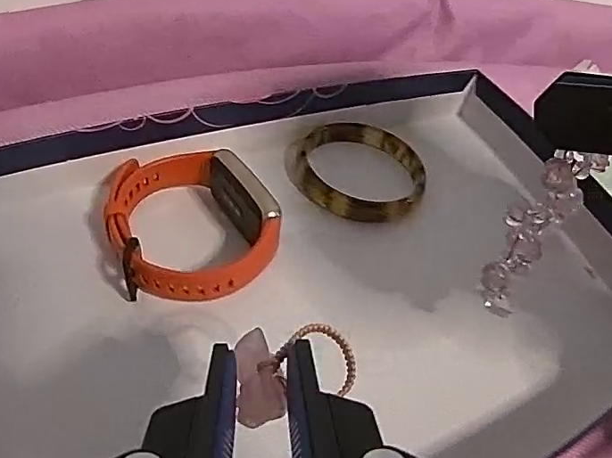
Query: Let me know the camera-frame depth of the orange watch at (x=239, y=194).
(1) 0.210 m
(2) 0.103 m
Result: 1
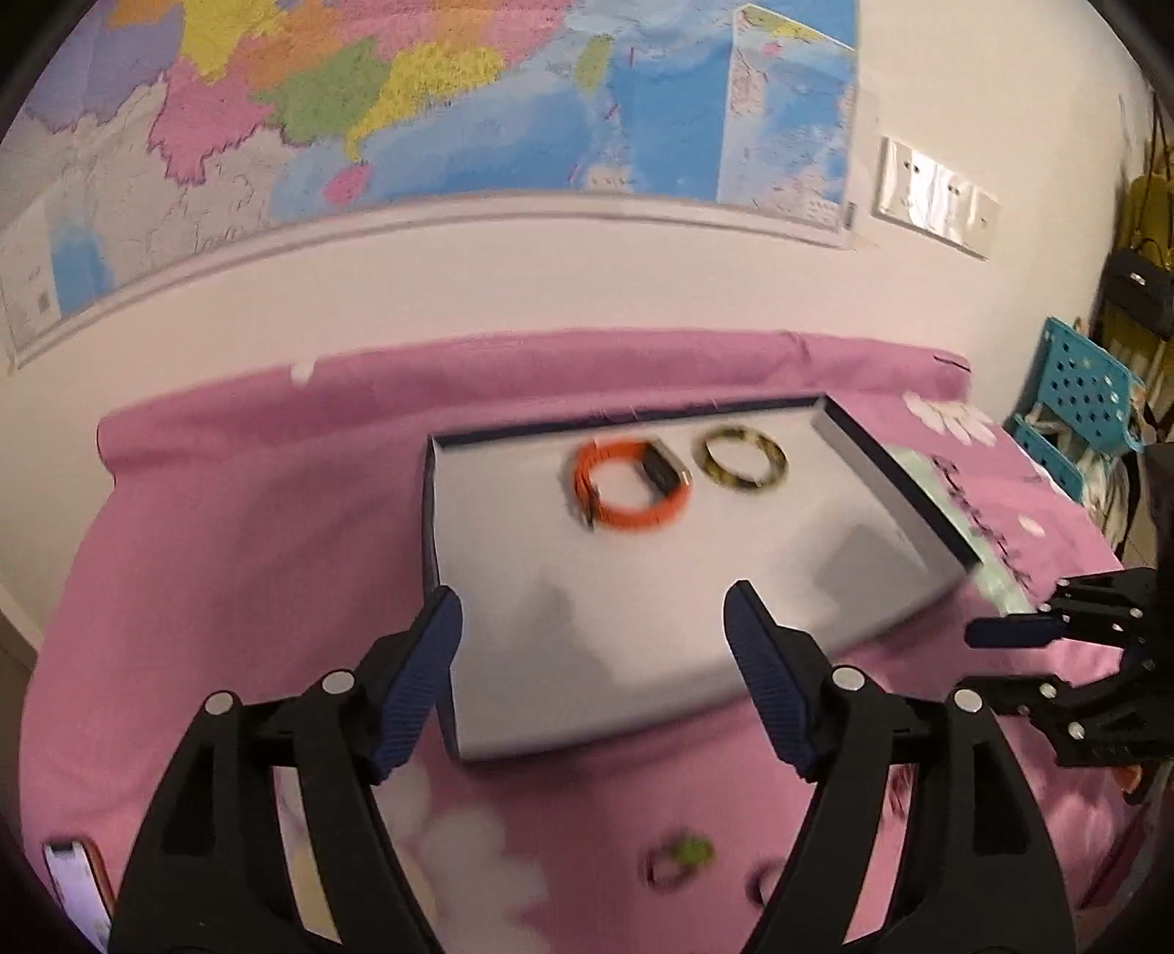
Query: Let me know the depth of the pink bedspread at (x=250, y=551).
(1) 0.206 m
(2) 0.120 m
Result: 1
